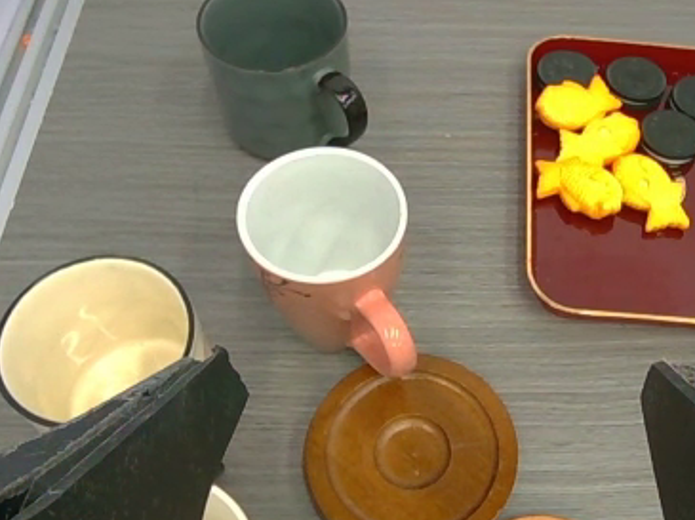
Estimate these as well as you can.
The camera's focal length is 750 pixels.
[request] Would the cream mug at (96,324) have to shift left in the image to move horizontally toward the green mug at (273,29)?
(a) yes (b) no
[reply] (b) no
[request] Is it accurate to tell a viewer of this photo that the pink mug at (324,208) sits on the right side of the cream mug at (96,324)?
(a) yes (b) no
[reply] (a) yes
